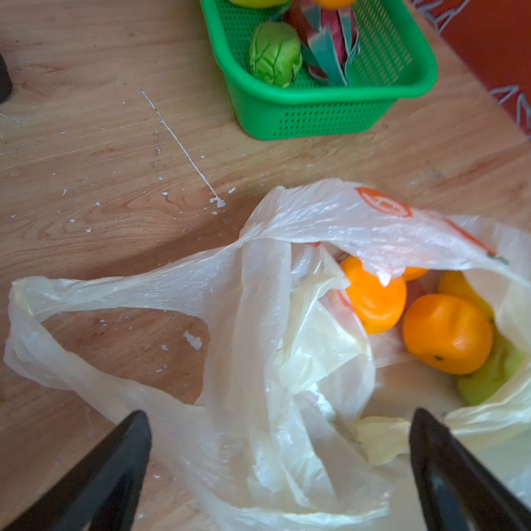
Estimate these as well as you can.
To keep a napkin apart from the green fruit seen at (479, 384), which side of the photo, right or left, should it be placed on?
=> left
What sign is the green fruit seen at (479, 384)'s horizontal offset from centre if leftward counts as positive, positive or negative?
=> negative
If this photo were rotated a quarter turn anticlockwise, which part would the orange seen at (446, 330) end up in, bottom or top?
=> top
